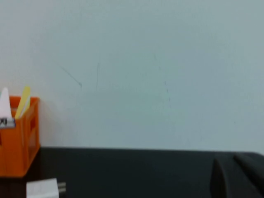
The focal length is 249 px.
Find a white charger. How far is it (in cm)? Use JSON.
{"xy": [43, 188], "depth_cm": 45.1}
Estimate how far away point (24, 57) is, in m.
0.575
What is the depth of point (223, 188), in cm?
9.9
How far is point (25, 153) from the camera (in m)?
0.522
